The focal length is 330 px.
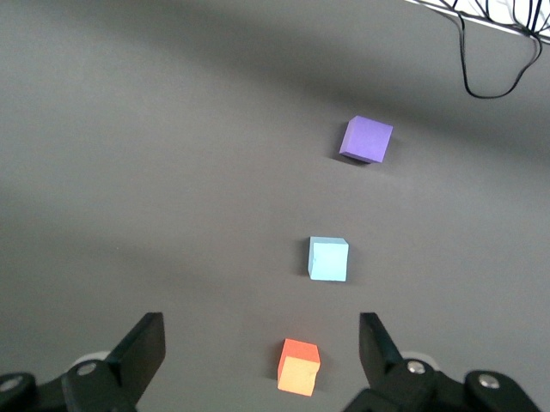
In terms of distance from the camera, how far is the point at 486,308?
61.3cm

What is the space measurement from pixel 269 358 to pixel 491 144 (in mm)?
562

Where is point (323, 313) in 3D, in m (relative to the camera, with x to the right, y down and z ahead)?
(0.086, 0.198, 0.617)

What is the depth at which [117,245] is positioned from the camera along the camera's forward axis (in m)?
0.608

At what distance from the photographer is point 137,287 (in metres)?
0.615

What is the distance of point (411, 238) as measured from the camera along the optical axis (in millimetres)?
604

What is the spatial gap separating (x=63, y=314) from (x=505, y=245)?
32.76 inches

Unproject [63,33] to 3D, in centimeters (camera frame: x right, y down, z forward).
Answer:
(-37.4, -30.4, 57.6)

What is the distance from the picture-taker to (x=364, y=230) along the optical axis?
603 millimetres

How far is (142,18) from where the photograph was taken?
57.2 cm

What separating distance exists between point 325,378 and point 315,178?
379mm

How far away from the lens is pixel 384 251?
0.606 m

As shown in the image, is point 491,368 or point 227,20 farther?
point 491,368

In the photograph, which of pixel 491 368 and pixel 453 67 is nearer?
pixel 453 67

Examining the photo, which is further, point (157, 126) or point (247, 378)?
point (247, 378)

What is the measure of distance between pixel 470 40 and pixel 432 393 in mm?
655

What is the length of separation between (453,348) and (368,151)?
410 mm

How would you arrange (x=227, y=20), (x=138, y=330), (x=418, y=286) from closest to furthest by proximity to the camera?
(x=138, y=330) < (x=227, y=20) < (x=418, y=286)

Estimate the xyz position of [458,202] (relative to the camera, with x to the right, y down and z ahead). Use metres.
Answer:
(0.327, -0.009, 0.597)

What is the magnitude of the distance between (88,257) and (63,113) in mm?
262

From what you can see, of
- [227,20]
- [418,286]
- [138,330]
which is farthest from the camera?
[418,286]

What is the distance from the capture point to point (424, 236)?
0.603 meters

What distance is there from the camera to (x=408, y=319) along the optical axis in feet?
2.023
